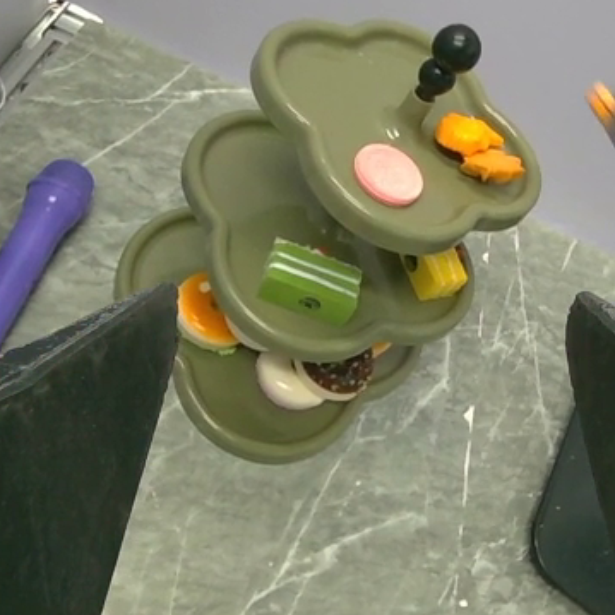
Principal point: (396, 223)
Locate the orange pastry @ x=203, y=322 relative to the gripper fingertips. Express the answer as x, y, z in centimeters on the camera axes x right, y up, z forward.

-15.1, -6.3, 39.2

